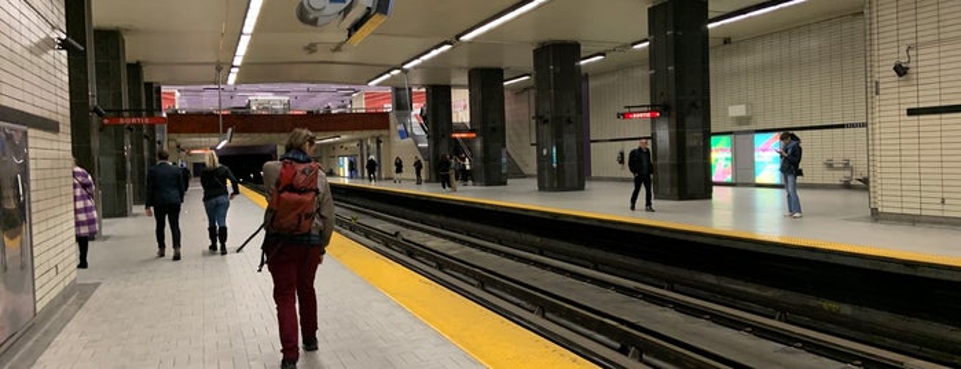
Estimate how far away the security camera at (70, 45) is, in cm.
650.8
